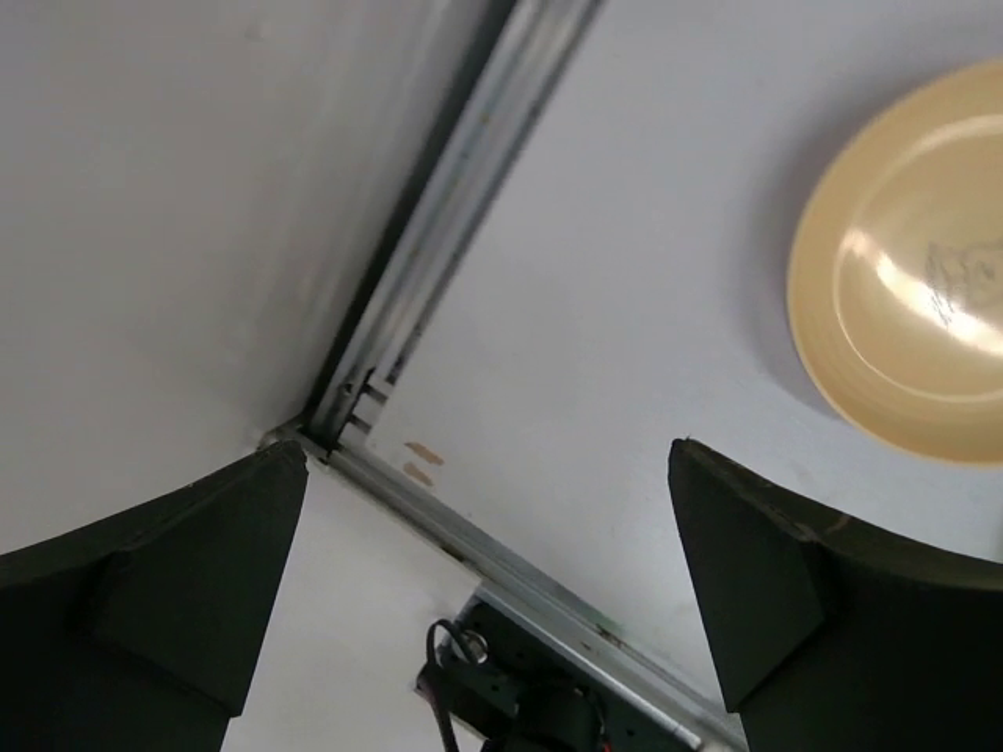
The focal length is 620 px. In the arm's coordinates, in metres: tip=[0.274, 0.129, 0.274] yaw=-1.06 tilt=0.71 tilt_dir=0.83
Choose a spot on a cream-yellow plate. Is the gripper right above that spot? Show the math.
Cream-yellow plate: at (897, 262)
Going straight down, the gripper lands at: (603, 323)
Gap right in the image ≈ 0.159 m
Gap up in the image ≈ 0.040 m
Image right, in the arm's axes = (cos(yaw), sin(yaw)) = (cos(-1.06), sin(-1.06)) = (0.489, -0.872)
Image up, in the arm's axes = (-sin(yaw), cos(yaw)) = (0.872, 0.489)
Move = gap right · image right + gap up · image up = 0.159 · (0.489, -0.872) + 0.040 · (0.872, 0.489) = (0.113, -0.119) m
New position = tip + move = (0.274, 0.129) + (0.113, -0.119) = (0.387, 0.010) m
Length of the move = √(0.113² + (-0.119)²) = 0.164 m
Lined up (within 0.02 m)? 0.164 ≥ 0.02, so no
